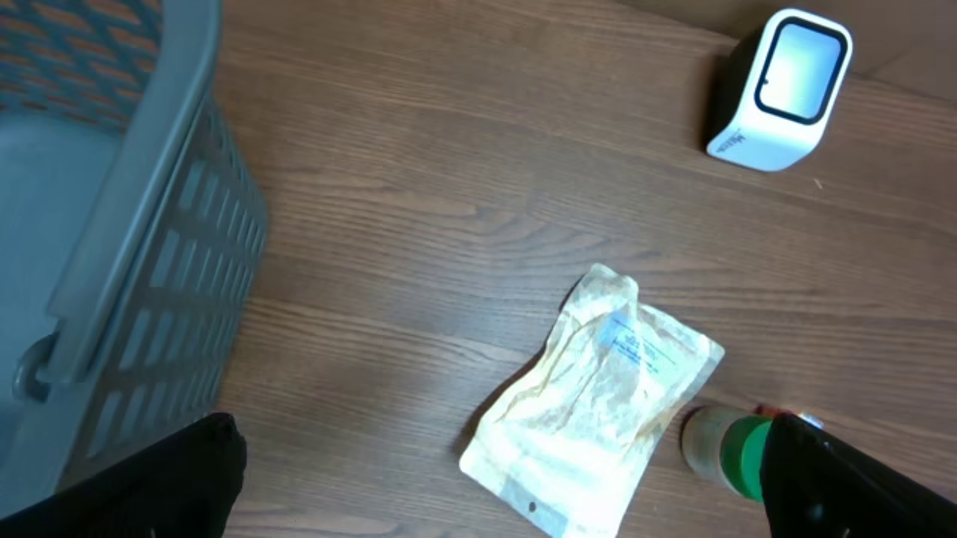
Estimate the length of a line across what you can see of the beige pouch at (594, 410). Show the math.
Real span ≈ 12.3 cm
Opposite edges: (534, 367), (652, 451)
Apparent span = √((652 − 534)² + (451 − 367)²) = 145 px
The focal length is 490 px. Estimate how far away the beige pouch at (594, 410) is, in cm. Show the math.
Distance from the camera = focal length × real span ÷ apparent span = 490 × 12.3 ÷ 145 = 41.6 cm
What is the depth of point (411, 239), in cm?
44.3
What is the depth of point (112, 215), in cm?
15.5
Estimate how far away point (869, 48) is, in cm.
50.7
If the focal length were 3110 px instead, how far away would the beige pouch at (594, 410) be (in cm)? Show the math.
Distance from the camera = focal length × real span ÷ apparent span = 3110 × 12.3 ÷ 145 = 263.8 cm
